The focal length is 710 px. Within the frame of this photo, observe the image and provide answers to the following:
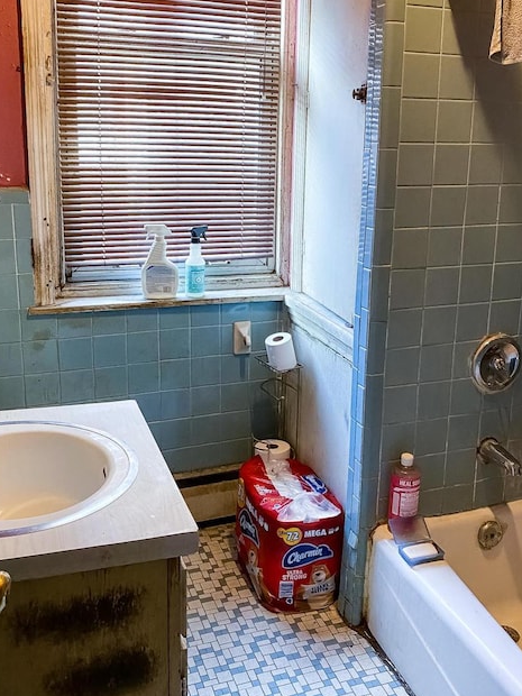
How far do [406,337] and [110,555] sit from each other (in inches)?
41.1

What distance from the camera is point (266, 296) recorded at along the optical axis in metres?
2.45

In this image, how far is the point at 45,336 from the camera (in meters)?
2.23

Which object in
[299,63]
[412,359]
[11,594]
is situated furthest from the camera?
[299,63]

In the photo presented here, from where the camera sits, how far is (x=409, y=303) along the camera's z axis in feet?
6.22

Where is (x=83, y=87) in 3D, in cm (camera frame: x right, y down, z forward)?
(-55, -80, 215)

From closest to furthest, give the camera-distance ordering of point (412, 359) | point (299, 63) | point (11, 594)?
point (11, 594)
point (412, 359)
point (299, 63)

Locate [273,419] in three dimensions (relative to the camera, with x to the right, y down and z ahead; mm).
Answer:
(45, 255, 2598)

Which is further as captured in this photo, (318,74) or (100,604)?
(318,74)

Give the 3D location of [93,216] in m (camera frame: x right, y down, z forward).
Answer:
(-0.53, -0.42, 2.26)

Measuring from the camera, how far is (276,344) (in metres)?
2.30

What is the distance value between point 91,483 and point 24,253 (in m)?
0.94

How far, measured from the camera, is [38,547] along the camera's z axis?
1.15 metres

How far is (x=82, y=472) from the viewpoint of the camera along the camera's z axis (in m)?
1.51

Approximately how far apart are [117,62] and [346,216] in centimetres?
86

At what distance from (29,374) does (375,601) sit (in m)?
1.23

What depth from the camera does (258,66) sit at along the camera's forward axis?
2.34 m

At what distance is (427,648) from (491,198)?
45.8 inches

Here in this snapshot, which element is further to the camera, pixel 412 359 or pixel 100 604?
pixel 412 359

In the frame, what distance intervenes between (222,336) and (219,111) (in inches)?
29.6

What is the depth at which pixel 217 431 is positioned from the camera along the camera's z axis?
252 centimetres

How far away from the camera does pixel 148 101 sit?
2.23 metres

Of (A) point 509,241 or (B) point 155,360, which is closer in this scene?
(A) point 509,241
